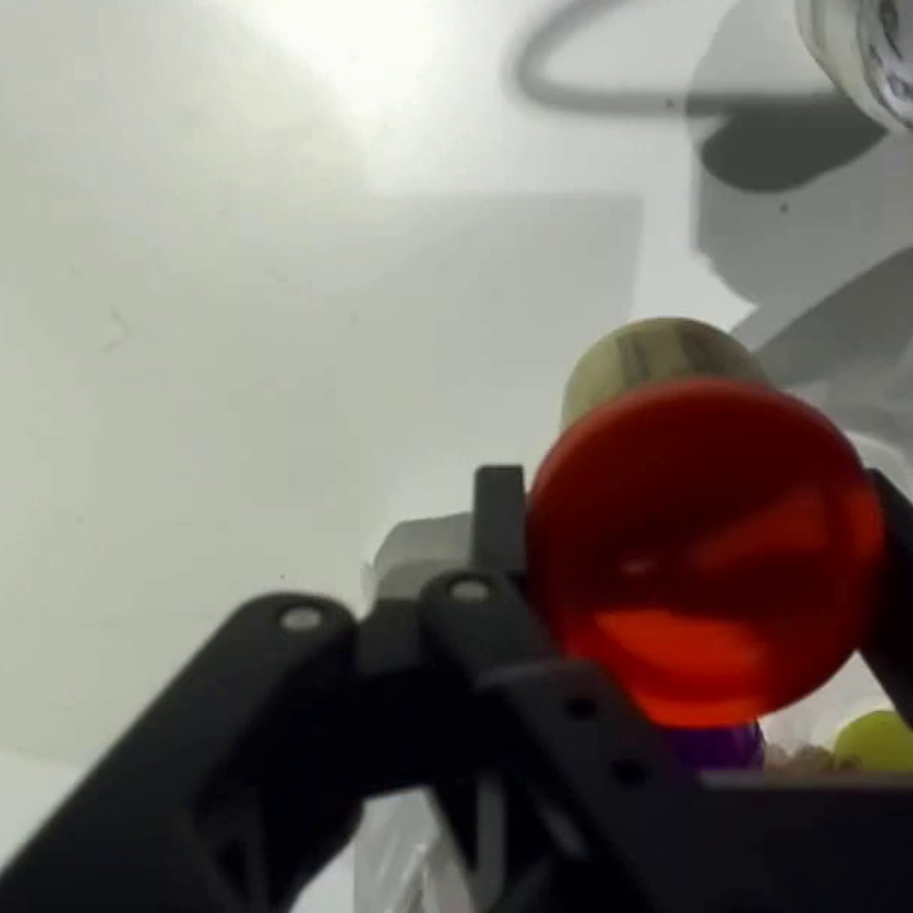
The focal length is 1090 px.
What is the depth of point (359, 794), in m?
0.12
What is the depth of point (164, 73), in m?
0.28
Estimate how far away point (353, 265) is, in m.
0.30
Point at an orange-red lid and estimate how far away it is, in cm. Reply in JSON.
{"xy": [699, 516], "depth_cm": 14.5}
